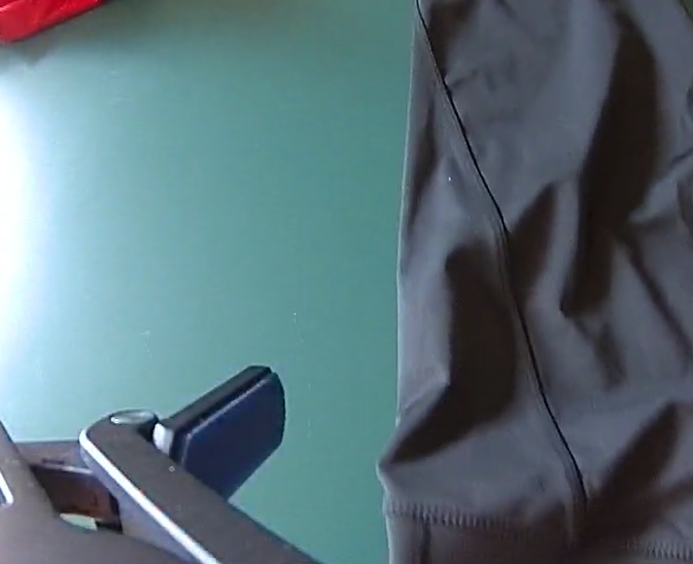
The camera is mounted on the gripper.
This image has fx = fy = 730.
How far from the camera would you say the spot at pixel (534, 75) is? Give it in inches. 13.0 in.
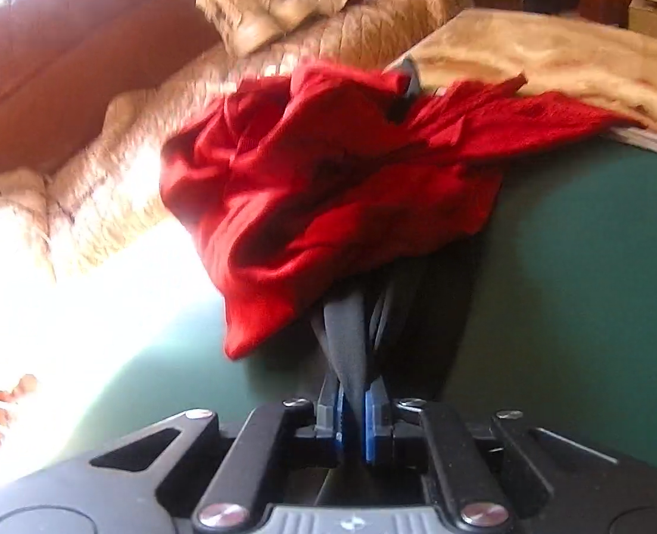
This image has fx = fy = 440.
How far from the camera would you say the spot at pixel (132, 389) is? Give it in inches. 10.5 in.
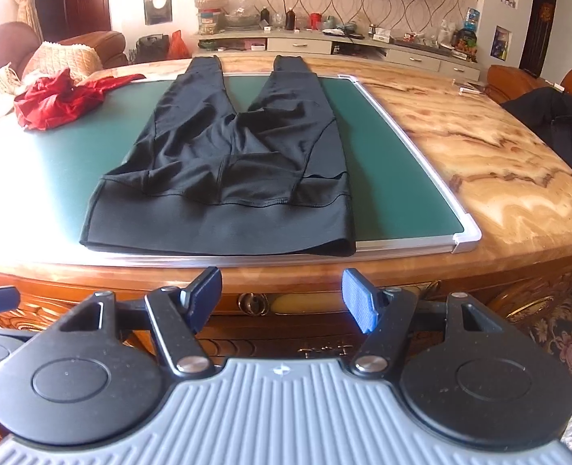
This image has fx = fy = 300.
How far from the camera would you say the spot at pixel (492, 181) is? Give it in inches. 16.5 in.
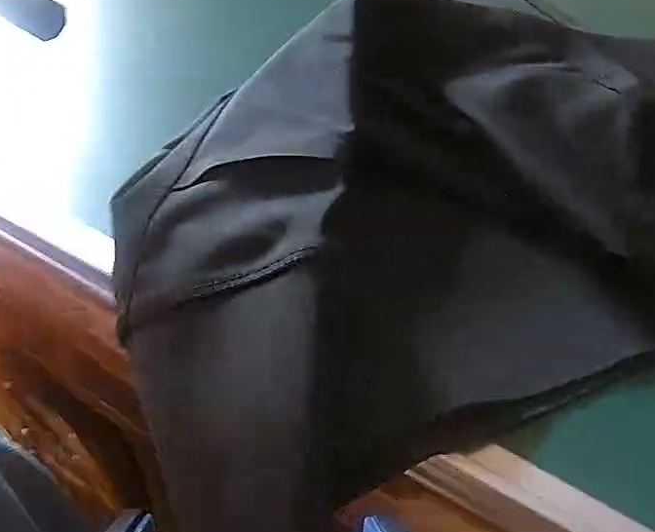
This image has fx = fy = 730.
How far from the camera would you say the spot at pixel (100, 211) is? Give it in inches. 11.3 in.
